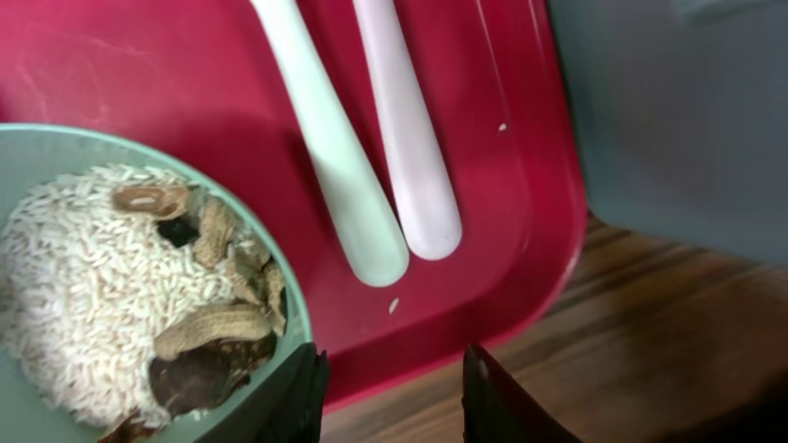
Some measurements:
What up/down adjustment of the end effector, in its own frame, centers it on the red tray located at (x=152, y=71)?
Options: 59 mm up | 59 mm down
59 mm up
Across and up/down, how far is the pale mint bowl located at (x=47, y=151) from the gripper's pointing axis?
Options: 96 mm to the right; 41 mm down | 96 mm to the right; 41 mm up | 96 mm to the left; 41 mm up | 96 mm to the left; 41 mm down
96 mm to the left; 41 mm up
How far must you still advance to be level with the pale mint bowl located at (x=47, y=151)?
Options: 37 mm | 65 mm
37 mm
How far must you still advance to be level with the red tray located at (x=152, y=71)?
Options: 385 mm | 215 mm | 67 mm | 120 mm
67 mm
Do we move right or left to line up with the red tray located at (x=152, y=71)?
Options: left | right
left
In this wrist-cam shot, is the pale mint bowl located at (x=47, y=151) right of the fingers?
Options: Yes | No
No
